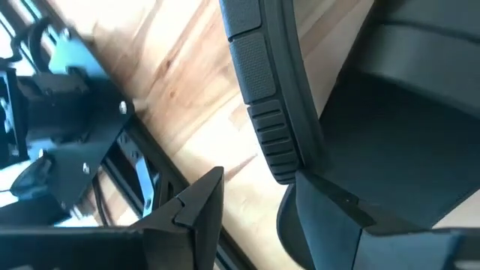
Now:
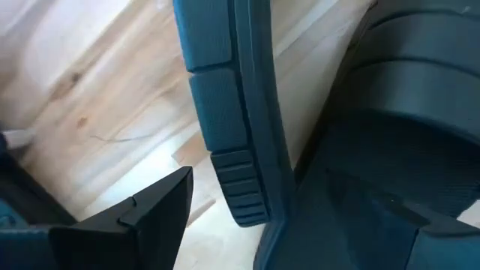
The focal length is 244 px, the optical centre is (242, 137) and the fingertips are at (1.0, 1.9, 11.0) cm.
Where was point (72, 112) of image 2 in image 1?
[167, 87]
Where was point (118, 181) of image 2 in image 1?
[193, 135]
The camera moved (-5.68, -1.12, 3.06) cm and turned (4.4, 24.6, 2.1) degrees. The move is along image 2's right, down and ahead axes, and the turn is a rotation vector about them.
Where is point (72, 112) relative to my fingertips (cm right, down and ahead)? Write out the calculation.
Same point in image 1: (167, 87)
Lens distortion: small
Without the rotation = (167, 87) rotated by (-4.4, -24.6, -2.1) degrees = (25, 101)
Disparity in x = 25 - 72 = -47 px
Pixels from centre = 25 - 242 = -217 px
Depth = (focal length × move right - pixels from centre × move ahead) / disparity = (244 × (-5.68) - (-217) × 3.06) / (-47) = (-1385.92 - (-664.02)) / (-47) = -721.9 / (-47) = 15.4 cm
Right of the camera ≈ -10.9 cm
Down from the camera ≈ -1.6 cm
Offset = (right, down, depth) - fingertips = (-10.9, -1.6, 15.4) - (1.0, 1.9, 11.0) = (-11.9, -3.5, 4.4) cm
Between the fingers? no
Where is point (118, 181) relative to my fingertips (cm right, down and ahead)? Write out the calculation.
Same point in image 1: (193, 135)
Lens distortion: small
Without the rotation = (193, 135) rotated by (-4.4, -24.6, -2.1) degrees = (65, 160)
Disparity in x = 65 - 118 = -53 px
Pixels from centre = 65 - 242 = -177 px
Depth = (focal length × move right - pixels from centre × move ahead) / disparity = (244 × (-5.68) - (-177) × 3.06) / (-53) = (-1385.92 - (-541.62)) / (-53) = -844.3 / (-53) = 15.9 cm
Right of the camera = (x - centre x) × depth / focal length = (118 - 242) × 15.9 / 244 = -8.1 cm
Down from the camera = (y - centre y) × depth / focal length = (181 - 137) × 15.9 / 244 = 2.9 cm
Offset = (right, down, depth) - fingertips = (-8.1, 2.9, 15.9) - (1.0, 1.9, 11.0) = (-9.1, 1.0, 4.9) cm
Between the fingers? no
